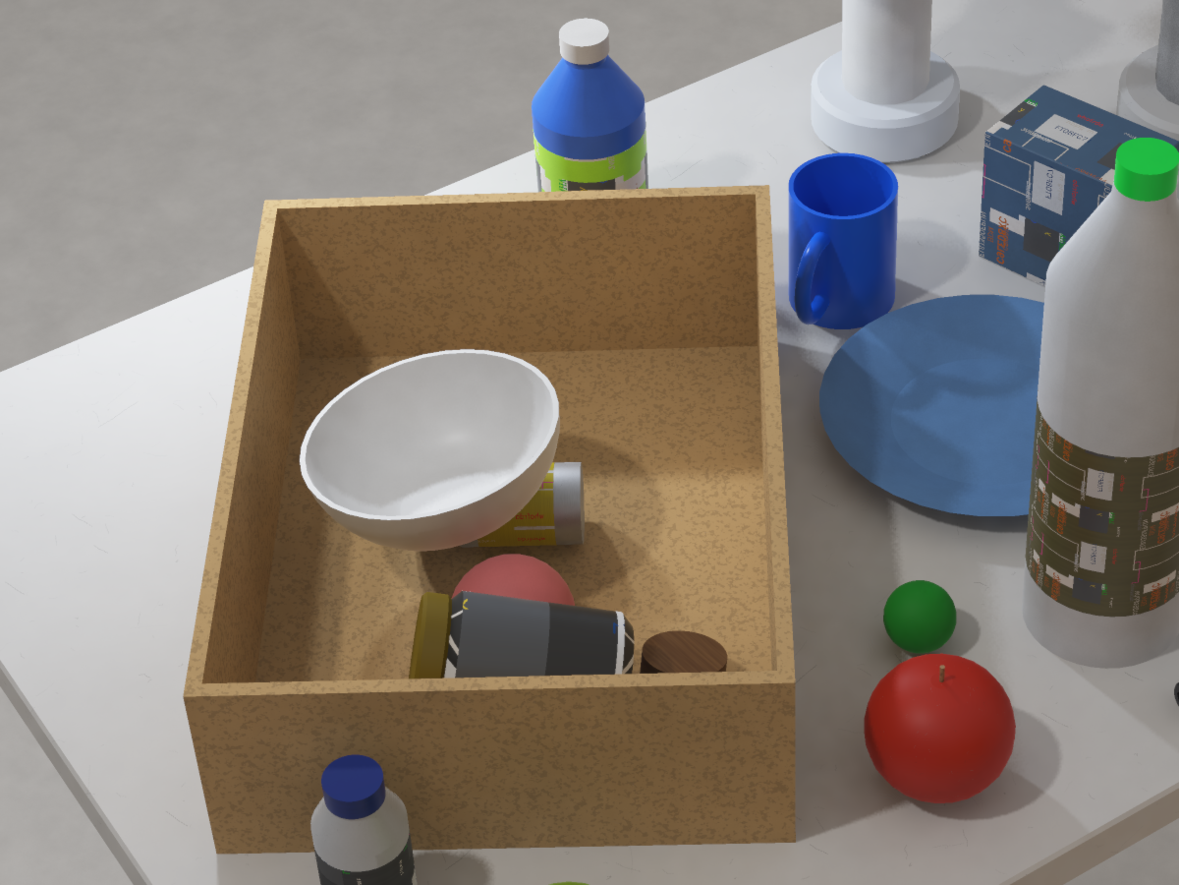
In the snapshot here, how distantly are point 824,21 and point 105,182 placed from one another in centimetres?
85.0

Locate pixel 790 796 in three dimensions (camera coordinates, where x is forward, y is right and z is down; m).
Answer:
(1.439, 0.102, 0.179)

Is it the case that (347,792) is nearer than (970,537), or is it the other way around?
(347,792)

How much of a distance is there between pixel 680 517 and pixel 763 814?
24.5cm

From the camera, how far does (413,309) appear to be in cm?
173.6

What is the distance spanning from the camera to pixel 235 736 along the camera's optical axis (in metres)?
1.42

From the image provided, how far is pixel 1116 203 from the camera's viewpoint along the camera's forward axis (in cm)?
137.7

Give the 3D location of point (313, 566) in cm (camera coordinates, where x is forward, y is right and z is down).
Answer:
(162.7, -15.8, 7.1)

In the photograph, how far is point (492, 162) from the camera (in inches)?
123.51

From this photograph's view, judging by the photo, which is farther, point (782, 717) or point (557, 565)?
point (557, 565)

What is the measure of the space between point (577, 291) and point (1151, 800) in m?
0.48

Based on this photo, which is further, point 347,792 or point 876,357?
point 876,357

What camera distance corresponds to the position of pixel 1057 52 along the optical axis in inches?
77.65

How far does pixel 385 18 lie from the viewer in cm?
336.0

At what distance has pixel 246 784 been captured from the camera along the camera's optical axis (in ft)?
4.72

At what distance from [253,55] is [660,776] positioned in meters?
2.03

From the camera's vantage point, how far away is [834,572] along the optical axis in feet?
5.27
